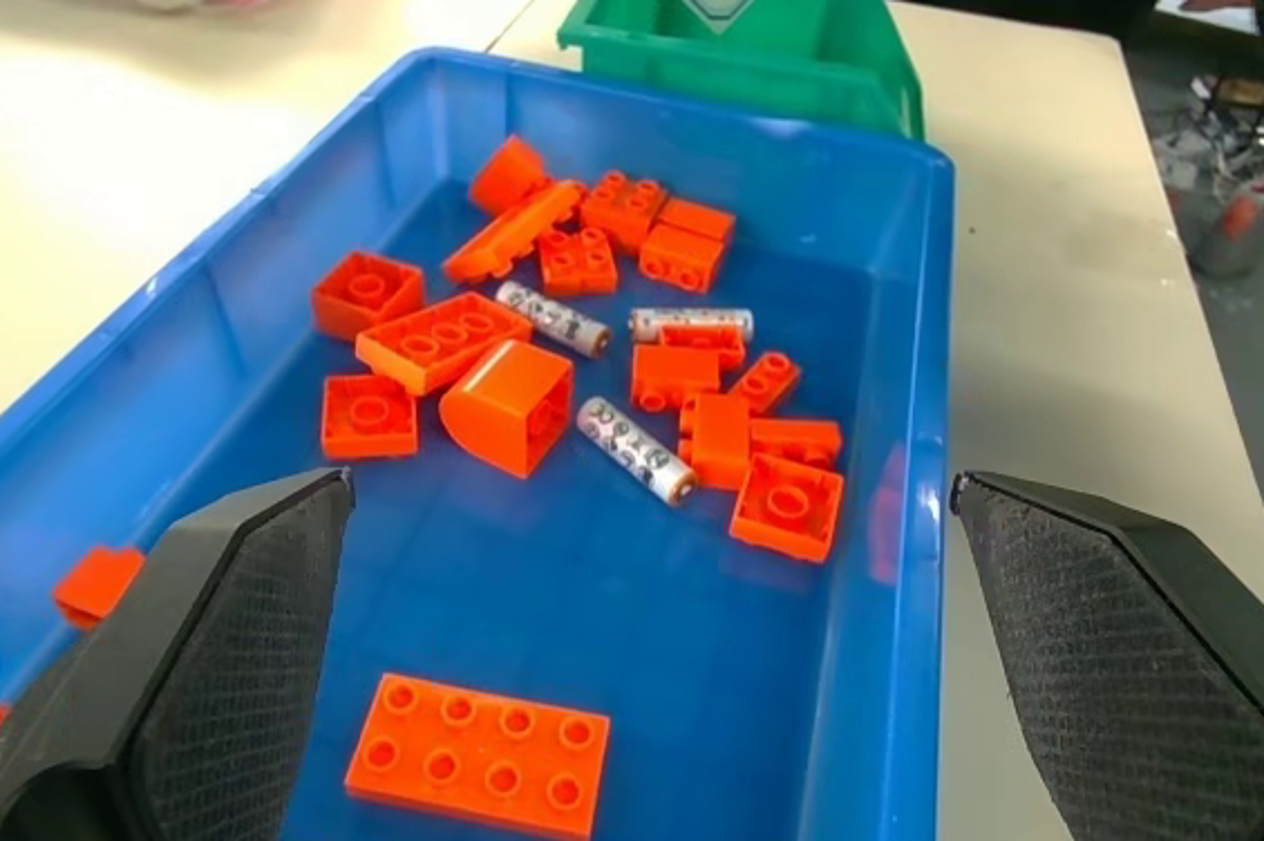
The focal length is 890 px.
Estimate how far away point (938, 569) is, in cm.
19.9
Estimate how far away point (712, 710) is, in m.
0.23
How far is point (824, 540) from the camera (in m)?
0.26
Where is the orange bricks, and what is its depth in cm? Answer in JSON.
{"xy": [482, 739], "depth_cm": 21.5}
